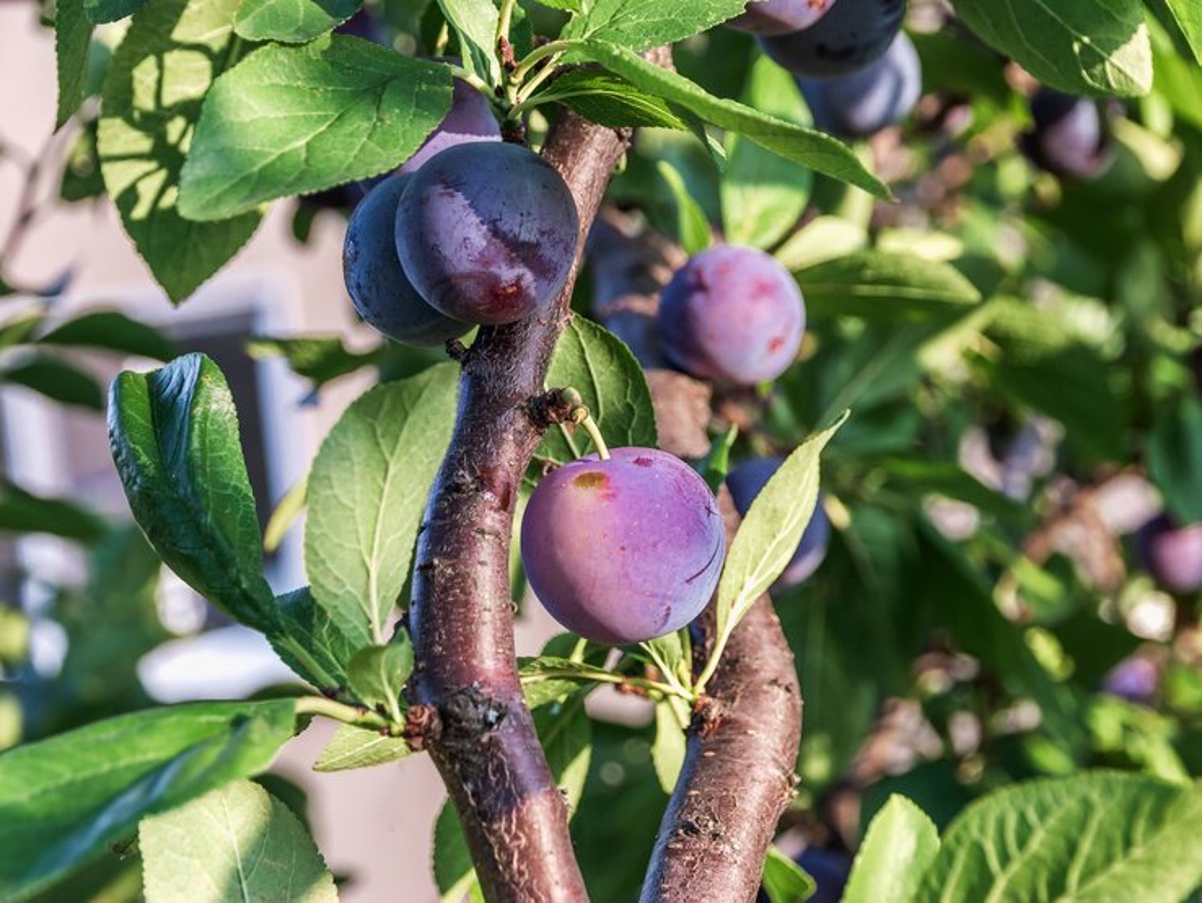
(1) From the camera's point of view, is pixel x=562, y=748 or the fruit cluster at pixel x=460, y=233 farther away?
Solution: pixel x=562, y=748
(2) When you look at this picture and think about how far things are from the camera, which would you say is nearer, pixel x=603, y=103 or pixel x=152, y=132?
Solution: pixel x=603, y=103
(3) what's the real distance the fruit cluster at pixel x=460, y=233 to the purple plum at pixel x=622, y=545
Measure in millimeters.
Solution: 73
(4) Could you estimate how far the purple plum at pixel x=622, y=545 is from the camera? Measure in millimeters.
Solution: 456
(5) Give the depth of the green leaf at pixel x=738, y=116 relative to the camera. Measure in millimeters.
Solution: 402
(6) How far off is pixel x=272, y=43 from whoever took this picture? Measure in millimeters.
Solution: 446
